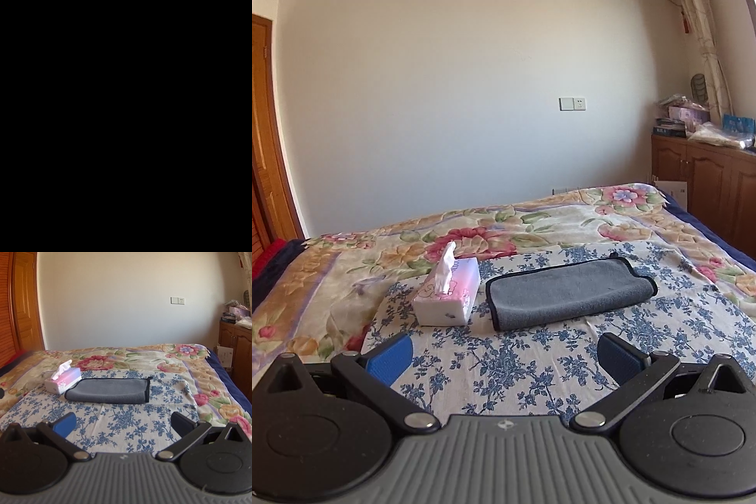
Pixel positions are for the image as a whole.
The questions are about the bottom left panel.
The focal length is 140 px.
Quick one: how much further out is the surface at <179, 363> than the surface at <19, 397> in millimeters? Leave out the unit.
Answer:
244
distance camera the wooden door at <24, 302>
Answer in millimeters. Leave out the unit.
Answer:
1372
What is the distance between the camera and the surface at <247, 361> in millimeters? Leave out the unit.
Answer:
969
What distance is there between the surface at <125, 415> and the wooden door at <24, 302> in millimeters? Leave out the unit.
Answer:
2013
